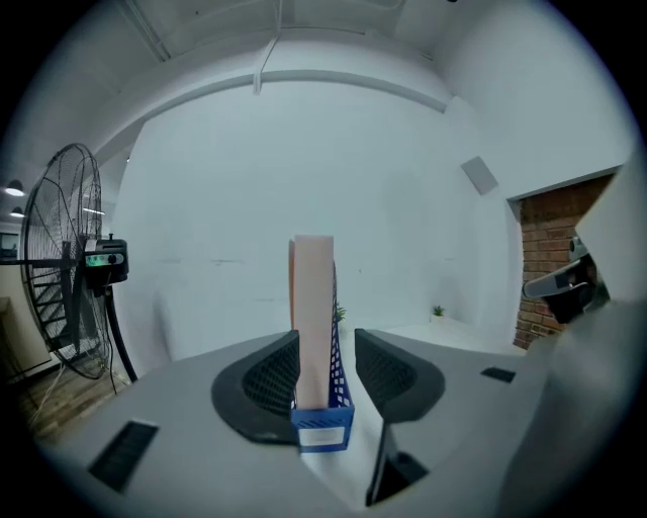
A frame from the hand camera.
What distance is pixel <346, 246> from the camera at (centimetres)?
59.0
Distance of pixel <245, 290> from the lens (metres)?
0.558
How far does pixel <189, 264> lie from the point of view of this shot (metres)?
0.538
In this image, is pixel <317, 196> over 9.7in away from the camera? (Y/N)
Y
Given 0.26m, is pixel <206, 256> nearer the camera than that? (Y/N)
N
